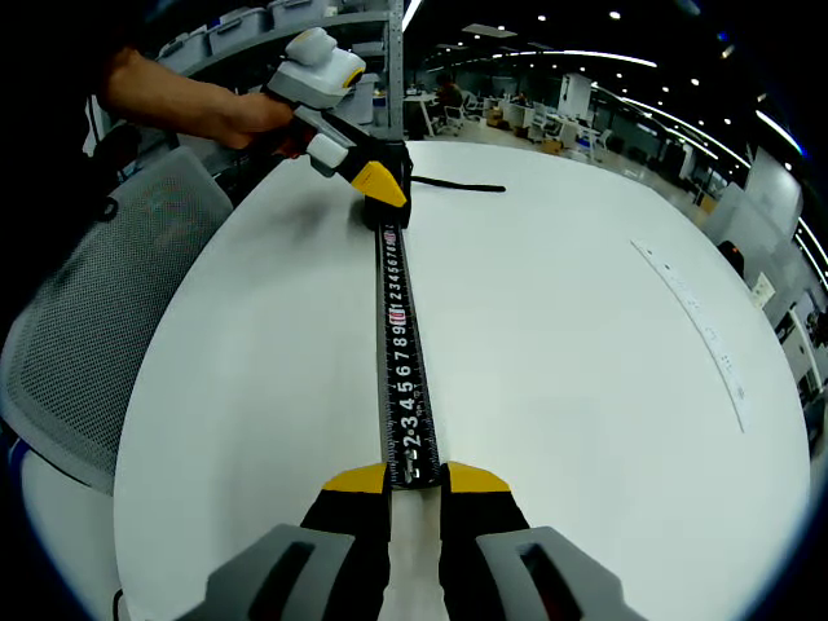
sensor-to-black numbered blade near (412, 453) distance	4.5 in
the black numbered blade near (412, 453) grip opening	0.9 in
